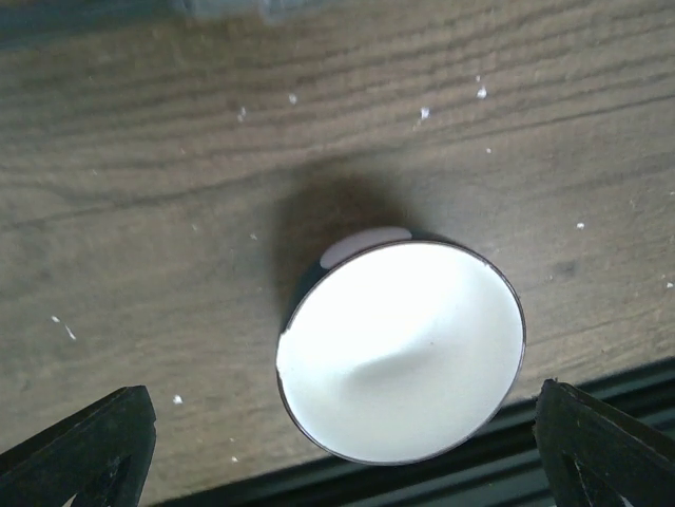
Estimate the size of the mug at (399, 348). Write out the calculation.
Physical size ≈ 11.1 cm
Opposite edges: (353, 461), (445, 237)
Size in pixels = sqrt((445 - 353)^2 + (461 - 237)^2) = 242 px
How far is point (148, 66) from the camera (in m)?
0.190
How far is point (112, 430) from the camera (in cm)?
7.8
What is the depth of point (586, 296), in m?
0.263
